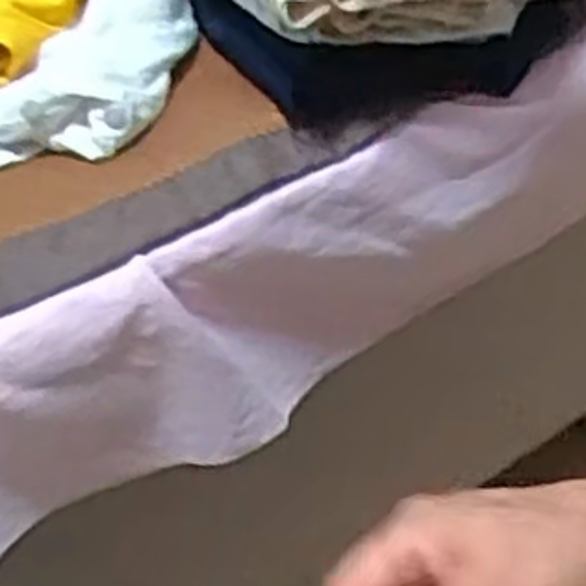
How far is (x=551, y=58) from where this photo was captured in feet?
2.175

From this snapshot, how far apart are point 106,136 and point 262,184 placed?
98mm

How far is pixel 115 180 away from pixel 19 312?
0.106m

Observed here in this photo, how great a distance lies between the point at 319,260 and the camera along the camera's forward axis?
65.2 centimetres

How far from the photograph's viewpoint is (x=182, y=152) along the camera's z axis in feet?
2.222

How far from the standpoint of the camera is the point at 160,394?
64.8 cm

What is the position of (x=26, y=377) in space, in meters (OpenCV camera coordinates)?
(-0.133, 0.041, 0.605)

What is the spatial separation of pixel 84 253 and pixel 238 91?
14.0 cm

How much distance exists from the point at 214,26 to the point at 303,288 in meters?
0.184

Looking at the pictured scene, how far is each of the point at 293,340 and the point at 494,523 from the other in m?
0.289

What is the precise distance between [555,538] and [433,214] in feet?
0.998

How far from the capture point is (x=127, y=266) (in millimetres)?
608

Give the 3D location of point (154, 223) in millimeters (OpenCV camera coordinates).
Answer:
(-73, -37, 620)

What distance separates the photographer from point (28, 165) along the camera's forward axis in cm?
67.2

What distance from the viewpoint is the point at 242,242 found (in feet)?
2.036

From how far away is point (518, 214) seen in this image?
70.5 centimetres

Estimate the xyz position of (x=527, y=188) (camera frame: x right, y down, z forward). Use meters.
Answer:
(0.141, -0.062, 0.685)

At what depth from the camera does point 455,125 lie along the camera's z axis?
2.124 ft
